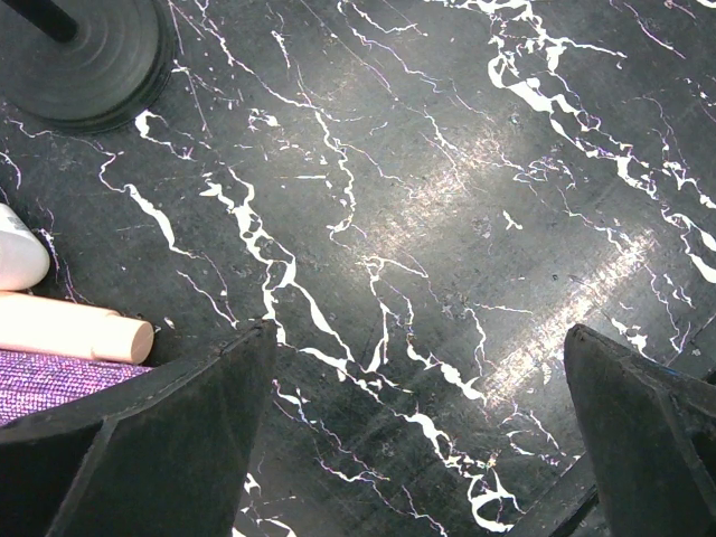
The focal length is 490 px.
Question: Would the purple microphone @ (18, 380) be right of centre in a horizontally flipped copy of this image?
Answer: yes

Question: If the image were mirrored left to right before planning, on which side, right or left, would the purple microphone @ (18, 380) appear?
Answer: right

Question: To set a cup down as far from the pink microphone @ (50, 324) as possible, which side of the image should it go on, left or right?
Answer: right

